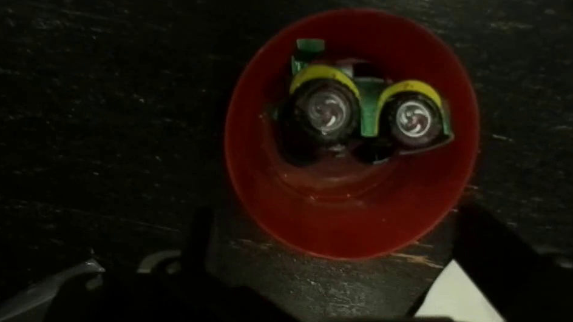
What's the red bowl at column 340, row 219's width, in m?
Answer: 0.120 meters.
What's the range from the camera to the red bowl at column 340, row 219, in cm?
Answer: 24.9 centimeters.
